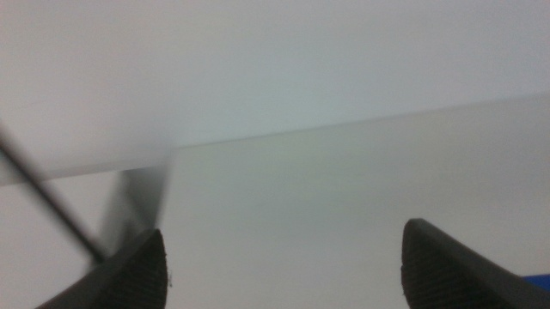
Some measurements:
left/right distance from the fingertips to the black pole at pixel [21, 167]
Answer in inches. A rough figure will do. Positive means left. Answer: 11
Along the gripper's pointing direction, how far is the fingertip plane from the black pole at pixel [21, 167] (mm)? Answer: 304
